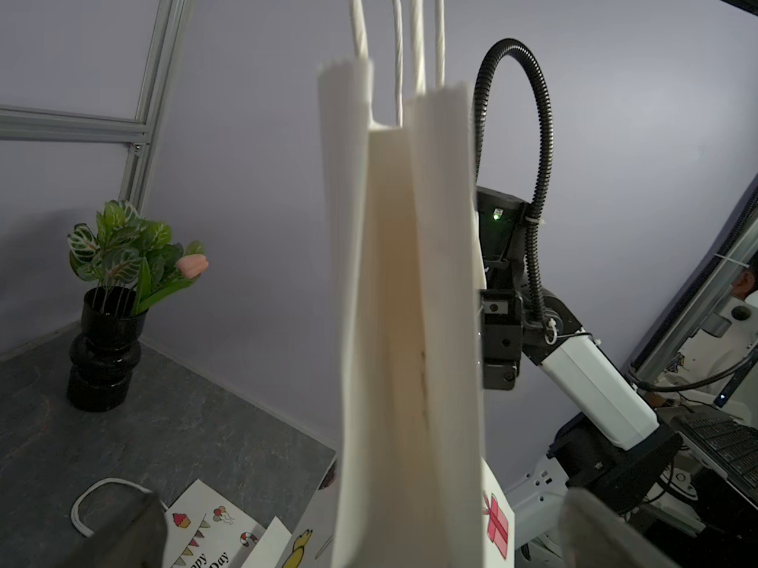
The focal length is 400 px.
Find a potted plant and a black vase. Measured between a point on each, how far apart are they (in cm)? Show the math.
Potted plant: at (124, 256), depth ≈ 61.9 cm
Black vase: at (105, 347), depth ≈ 63.4 cm
Difference in the image plane ≈ 14.1 cm
Depth difference = 63.4 − 61.9 = 1.5 cm
Distance = √(difference in the image plane² + depth difference²) = √(14.1² + 1.5²) = 14.2 cm
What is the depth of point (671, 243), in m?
0.670
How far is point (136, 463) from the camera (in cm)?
62.1
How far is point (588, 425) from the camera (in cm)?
49.6
